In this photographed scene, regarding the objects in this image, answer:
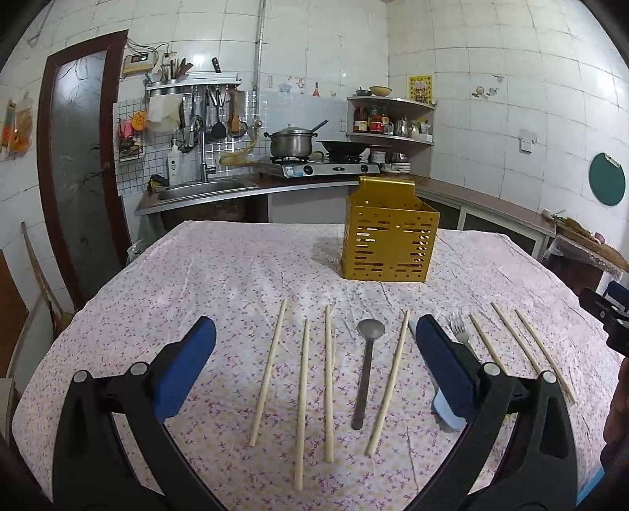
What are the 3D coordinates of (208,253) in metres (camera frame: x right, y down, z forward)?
(-0.224, 0.005, 0.482)

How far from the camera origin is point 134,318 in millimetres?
280

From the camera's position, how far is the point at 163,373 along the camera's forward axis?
0.064m

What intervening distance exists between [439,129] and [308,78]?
3.838ft

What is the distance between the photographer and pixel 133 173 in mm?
1152

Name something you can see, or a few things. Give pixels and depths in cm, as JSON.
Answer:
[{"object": "spoon", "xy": [366, 367], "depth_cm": 24.7}, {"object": "yellow caddy", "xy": [389, 245], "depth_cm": 39.2}]

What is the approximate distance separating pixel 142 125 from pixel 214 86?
1.634 feet

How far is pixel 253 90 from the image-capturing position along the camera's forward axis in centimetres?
136.5

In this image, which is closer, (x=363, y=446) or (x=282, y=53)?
(x=363, y=446)

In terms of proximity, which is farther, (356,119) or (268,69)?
(356,119)

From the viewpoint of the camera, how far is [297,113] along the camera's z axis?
1.618 meters

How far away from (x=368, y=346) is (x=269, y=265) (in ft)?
0.802

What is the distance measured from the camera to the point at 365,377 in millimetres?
235

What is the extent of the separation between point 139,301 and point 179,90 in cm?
137.3

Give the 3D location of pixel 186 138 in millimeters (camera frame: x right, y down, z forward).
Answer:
(-781, -689, 1232)

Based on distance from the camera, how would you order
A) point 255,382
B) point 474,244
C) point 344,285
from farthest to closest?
point 474,244 → point 344,285 → point 255,382

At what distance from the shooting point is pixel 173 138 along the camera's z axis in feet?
3.911

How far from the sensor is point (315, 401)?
0.683 feet
